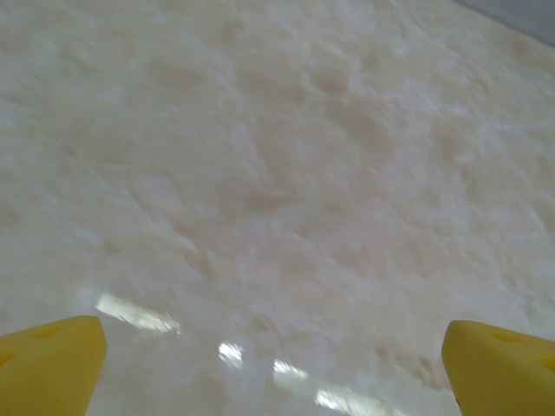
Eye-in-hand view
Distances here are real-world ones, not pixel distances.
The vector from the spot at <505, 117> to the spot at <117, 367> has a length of 17 in.
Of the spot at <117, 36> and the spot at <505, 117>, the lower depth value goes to the spot at <117, 36>.
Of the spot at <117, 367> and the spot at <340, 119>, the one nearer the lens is the spot at <117, 367>.
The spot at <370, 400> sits 10 in from the camera.
